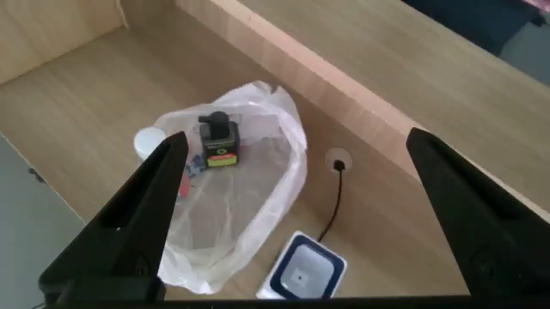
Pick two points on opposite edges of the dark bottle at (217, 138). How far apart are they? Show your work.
Physical span: about 6.0 cm
Endpoints: (201, 141), (239, 136)
Span in the image = sqrt((239 - 201)^2 + (141 - 136)^2) = 38 px
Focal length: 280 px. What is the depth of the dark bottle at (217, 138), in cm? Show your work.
Distance from the camera = focal length * physical span / span in the image = 280 * 6.0 / 38 = 44.2 cm
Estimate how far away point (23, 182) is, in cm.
115.1
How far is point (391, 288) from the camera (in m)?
0.474
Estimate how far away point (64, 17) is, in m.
0.558
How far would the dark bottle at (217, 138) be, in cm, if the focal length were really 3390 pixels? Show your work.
Distance from the camera = focal length * physical span / span in the image = 3390 * 6.0 / 38 = 535.3 cm
